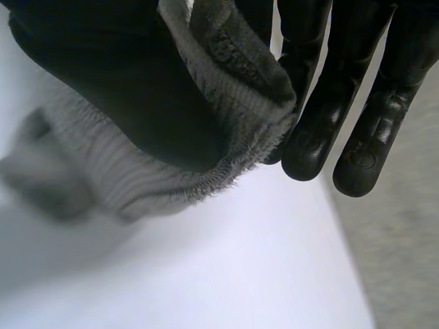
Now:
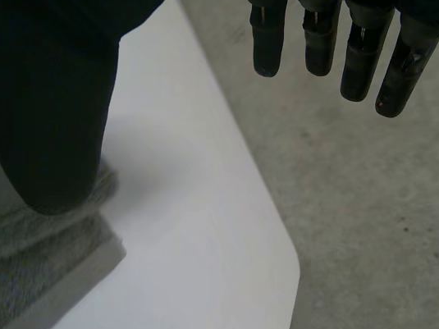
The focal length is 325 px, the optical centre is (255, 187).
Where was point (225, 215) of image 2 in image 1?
[318, 285]
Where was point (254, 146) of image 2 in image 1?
[347, 230]
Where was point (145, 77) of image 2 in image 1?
[278, 190]
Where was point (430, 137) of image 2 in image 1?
out of view
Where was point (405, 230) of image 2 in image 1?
out of view
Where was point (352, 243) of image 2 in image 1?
[425, 325]
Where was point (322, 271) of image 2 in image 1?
out of view
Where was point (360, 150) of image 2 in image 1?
[436, 247]
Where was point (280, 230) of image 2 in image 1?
[360, 301]
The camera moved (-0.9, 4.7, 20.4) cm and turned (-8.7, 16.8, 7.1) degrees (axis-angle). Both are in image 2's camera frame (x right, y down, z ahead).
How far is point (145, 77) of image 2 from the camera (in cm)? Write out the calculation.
Same point in image 1: (278, 190)
Lens distortion: small
Without the rotation = (278, 190) rotated by (8.7, -16.8, -7.1) degrees = (178, 143)
Shift in y = 143 − 77 = 66 px
Pixels from centre = 143 − 187 = -44 px
Depth = (focal length × move down − pixels from centre × move ahead) ÷ shift = (325 × 4.7 − (-44) × 20.4) ÷ 66 = (1527.5 − (-897.6)) ÷ 66 = 2425.1 ÷ 66 = 36.7 cm
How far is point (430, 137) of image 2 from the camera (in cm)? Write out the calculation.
Same point in image 1: out of view, so can't triangulate
Depth ≈ 53.1 cm
